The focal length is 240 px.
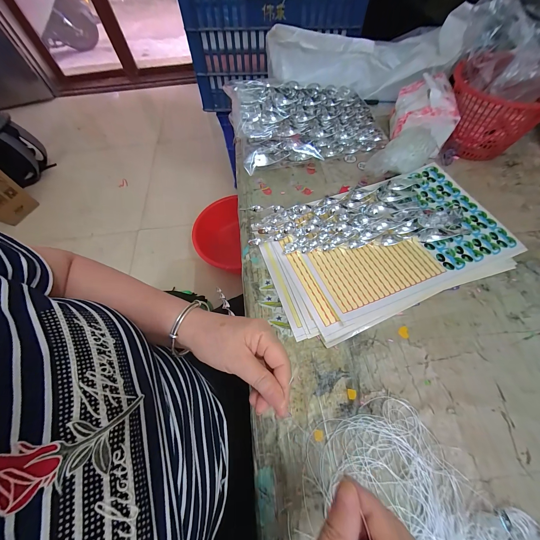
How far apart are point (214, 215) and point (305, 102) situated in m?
0.76

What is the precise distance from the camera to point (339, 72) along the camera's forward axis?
0.64 meters

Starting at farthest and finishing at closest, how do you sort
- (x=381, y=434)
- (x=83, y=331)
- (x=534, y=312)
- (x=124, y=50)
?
(x=124, y=50)
(x=534, y=312)
(x=381, y=434)
(x=83, y=331)

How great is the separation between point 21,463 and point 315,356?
0.28m

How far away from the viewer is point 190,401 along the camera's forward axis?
256mm

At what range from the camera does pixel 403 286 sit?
34.8cm

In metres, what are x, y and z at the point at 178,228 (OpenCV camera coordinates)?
(-0.488, -0.222, 1.260)

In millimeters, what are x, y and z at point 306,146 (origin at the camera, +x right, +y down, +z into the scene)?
(79, -262, 501)

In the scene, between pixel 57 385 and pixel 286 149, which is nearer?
pixel 57 385

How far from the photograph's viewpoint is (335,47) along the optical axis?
59.0 centimetres

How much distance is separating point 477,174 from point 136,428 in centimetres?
67.9

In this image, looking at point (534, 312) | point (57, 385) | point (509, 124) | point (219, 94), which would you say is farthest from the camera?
point (219, 94)

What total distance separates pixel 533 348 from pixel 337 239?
0.29 m

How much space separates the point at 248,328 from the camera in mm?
229

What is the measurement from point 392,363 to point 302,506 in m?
0.19

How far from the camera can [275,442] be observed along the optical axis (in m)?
0.28

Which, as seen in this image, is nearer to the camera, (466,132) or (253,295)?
(253,295)

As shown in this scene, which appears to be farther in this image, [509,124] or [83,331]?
[509,124]

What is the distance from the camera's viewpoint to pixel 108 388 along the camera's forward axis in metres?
0.17

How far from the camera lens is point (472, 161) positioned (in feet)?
1.64

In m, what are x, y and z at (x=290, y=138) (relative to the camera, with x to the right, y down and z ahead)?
(0.043, -0.268, 0.480)

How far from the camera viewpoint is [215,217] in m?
1.18

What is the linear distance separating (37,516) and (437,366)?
0.39 m
